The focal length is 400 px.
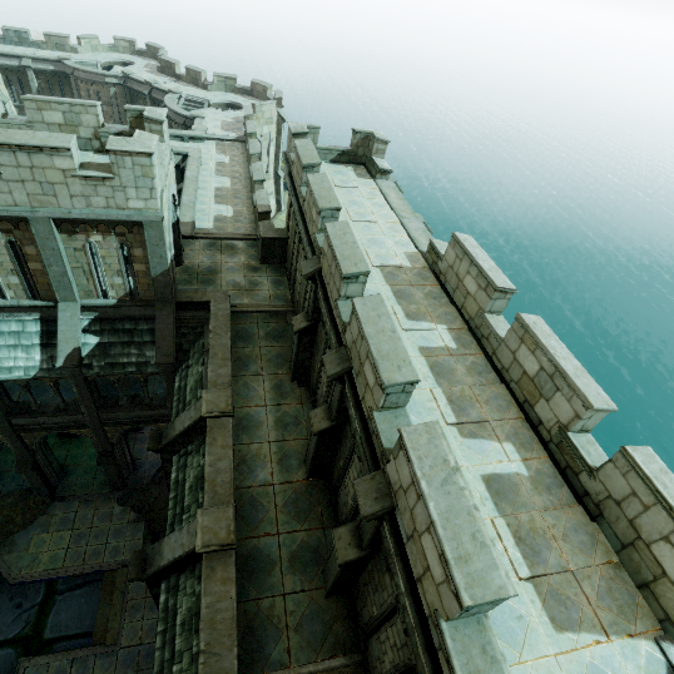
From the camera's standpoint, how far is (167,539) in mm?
10116

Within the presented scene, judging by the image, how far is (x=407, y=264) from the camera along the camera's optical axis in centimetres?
1176

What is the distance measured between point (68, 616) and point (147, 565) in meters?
11.0

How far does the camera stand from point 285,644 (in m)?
8.99

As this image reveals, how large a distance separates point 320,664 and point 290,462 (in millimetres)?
4523

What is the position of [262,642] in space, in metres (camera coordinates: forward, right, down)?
(8.94, -1.62, 6.47)

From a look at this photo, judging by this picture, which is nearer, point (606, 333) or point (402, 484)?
point (402, 484)

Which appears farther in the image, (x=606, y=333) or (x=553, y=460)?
(x=606, y=333)

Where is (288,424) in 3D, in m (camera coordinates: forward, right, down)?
(12.78, -1.55, 2.69)

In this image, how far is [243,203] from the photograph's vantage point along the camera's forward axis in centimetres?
2270

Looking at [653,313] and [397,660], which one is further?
[653,313]

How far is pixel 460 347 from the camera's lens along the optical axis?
960 cm

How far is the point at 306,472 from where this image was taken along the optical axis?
11751 mm

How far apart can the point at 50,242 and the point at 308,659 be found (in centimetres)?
1319

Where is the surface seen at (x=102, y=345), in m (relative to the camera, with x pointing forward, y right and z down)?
(14.64, -8.79, 0.26)

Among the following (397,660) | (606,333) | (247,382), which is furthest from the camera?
(606,333)

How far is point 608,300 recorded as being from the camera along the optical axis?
67941mm

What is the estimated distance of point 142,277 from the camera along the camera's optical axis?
13870 millimetres

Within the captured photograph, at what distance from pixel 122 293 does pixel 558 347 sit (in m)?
13.7

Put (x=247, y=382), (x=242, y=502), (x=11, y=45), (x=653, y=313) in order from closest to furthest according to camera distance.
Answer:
(x=242, y=502) → (x=247, y=382) → (x=11, y=45) → (x=653, y=313)

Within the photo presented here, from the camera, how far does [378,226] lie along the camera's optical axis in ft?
43.5

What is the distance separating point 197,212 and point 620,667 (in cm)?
2214

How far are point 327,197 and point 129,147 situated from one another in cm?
572
